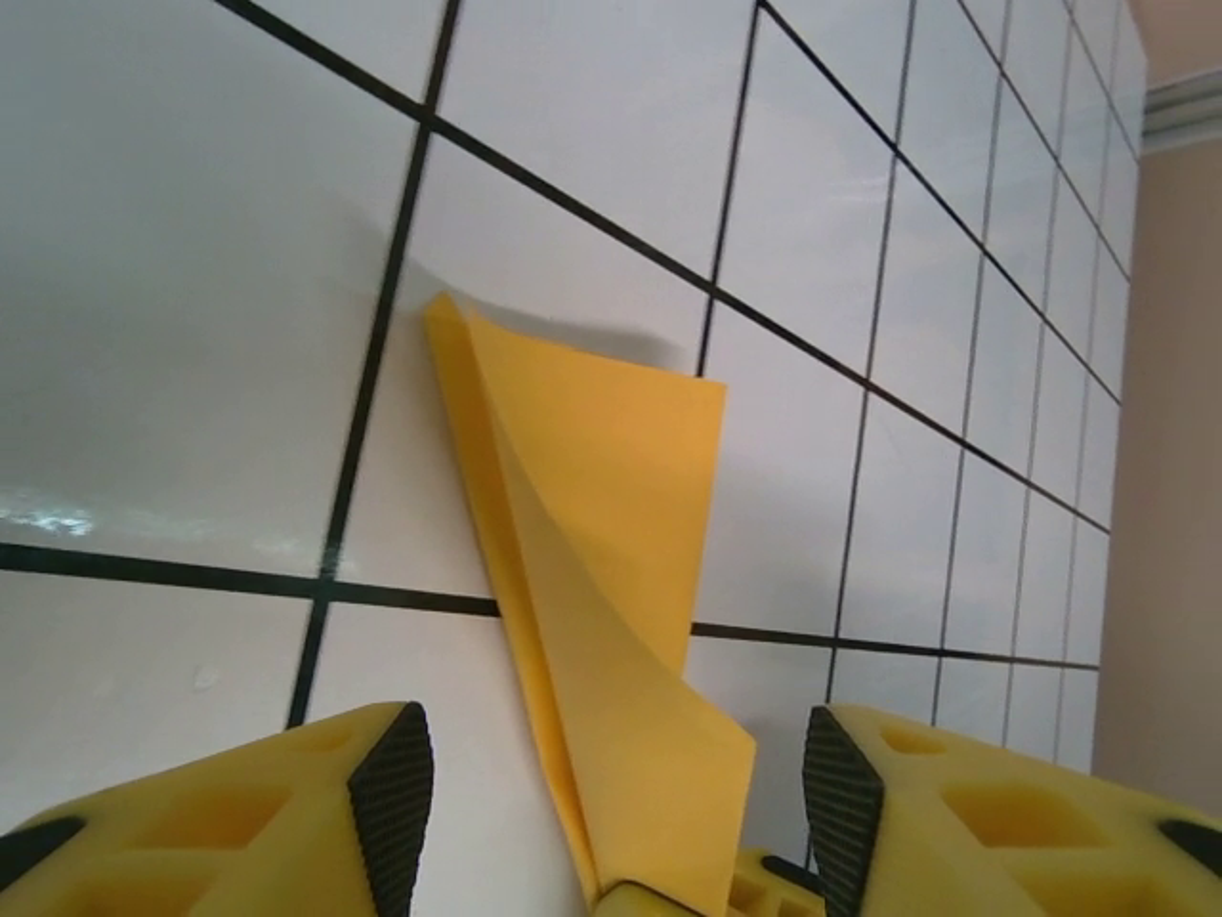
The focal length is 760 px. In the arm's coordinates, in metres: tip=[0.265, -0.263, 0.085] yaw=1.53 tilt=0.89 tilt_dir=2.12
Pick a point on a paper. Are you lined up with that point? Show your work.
Paper: pixel (587, 453)
Where the gripper would land if lowered vertically: (336, 635)
Offset right in the image: about 0.061 m
Offset up in the image: about 0.036 m
Image right, in the arm's axes = (cos(yaw), sin(yaw)) = (cos(1.53), sin(1.53)) = (0.041, 0.999)
Image up, in the arm's axes = (-sin(yaw), cos(yaw)) = (-0.999, 0.041)
Move = offset right * image right + offset up * image up = 0.061 * (0.041, 0.999) + 0.036 * (-0.999, 0.041) = (-0.033, 0.062) m
Target = tip + move = (0.265, -0.263) + (-0.033, 0.062) = (0.232, -0.201) m
Length of the move = sqrt((-0.033)^2 + 0.062^2) = 0.070 m
Lined up (within 0.02 m)? 0.070 >= 0.02, so no
